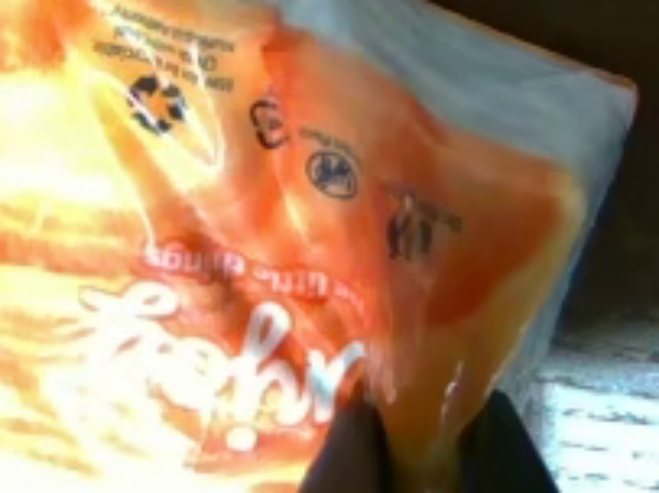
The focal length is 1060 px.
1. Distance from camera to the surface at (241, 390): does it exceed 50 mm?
yes
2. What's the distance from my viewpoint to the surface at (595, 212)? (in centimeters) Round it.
10 cm
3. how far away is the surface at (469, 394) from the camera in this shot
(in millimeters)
89 mm
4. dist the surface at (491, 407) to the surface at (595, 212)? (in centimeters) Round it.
2 cm
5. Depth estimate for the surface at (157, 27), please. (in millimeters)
92 mm
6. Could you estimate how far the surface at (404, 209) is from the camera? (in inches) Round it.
3 in
